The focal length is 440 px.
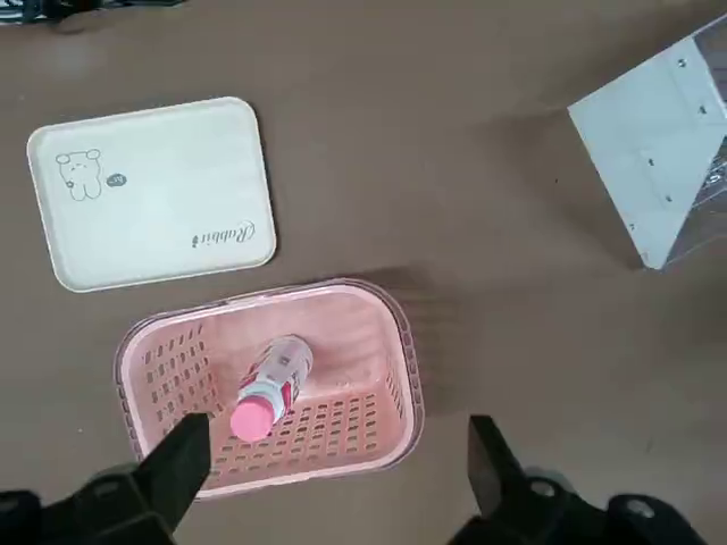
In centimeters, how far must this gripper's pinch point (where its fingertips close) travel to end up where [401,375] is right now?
28.1

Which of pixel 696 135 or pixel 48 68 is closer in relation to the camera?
pixel 696 135

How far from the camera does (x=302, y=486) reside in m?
0.634

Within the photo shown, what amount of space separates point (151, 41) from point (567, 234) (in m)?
0.600

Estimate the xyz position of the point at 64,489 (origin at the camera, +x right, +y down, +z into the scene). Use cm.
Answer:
(-43.9, 30.8, 63.6)

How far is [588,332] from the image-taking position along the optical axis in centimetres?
60.1

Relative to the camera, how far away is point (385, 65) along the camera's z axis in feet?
1.849

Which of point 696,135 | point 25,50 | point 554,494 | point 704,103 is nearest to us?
point 554,494

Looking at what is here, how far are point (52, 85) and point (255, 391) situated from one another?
49.5cm

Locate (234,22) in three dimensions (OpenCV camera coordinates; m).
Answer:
(-0.168, -0.329, 0.560)

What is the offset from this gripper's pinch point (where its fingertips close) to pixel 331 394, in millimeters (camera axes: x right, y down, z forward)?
(-39, 109, 451)

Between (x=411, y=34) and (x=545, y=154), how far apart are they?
232 mm

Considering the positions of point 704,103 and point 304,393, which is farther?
point 304,393

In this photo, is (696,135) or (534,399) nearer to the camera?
(696,135)

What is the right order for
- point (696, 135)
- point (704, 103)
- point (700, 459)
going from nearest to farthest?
1. point (704, 103)
2. point (696, 135)
3. point (700, 459)

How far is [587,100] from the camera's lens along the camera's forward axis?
52.5 cm

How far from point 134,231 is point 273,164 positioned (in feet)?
0.683

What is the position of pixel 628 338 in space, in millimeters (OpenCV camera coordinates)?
(362, 83, 601)

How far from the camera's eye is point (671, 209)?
476 mm

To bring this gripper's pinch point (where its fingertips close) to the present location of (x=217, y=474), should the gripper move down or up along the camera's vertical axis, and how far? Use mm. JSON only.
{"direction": "down", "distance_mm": 165}

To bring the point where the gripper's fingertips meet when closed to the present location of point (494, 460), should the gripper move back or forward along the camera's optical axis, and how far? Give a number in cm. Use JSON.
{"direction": "back", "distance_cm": 4.7}

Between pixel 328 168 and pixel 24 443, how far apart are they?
0.587m

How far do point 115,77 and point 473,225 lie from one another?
508mm

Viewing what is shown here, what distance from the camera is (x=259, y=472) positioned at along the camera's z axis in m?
0.470

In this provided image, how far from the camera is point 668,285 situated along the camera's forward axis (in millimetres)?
591

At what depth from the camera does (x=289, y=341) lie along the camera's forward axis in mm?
575

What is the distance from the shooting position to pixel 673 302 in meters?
0.594
